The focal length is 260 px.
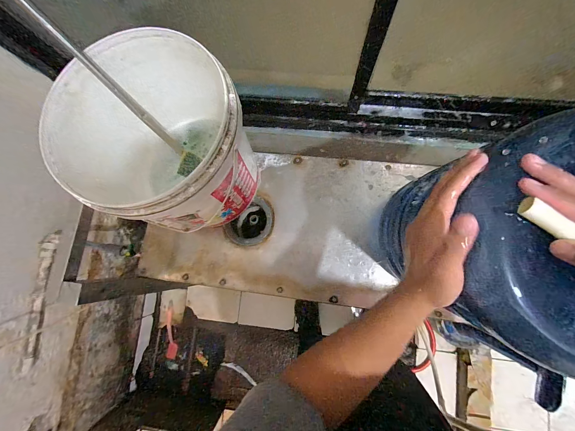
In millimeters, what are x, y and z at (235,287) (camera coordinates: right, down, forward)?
(-129, 178, 636)

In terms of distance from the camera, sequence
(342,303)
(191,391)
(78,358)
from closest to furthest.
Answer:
(342,303) → (78,358) → (191,391)

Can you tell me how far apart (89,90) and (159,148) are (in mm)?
183

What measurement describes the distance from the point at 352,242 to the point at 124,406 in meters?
1.255

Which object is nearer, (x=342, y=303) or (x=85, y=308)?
(x=342, y=303)

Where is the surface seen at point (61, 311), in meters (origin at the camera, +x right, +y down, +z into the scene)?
(-0.741, 0.316, 0.838)

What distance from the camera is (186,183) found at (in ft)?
1.201

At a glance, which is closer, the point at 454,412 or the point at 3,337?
the point at 3,337

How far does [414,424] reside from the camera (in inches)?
13.72

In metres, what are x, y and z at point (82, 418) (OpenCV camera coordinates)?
(-0.749, 0.743, 0.933)

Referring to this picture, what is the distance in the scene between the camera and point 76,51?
0.408 metres

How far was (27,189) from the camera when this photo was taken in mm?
844

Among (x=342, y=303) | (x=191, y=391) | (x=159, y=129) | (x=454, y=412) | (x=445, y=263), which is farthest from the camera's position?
(x=191, y=391)

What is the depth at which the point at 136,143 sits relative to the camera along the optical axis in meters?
0.583

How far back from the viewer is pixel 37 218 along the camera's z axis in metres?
0.829

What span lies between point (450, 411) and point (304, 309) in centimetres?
75.1

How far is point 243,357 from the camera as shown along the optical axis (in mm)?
1274

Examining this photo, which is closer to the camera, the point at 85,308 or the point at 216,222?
the point at 216,222

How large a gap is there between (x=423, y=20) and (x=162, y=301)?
162.0 centimetres

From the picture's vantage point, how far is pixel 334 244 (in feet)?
2.099

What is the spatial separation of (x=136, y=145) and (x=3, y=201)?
488 millimetres

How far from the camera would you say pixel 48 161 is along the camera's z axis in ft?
1.310

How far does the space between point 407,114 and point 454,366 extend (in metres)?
1.157
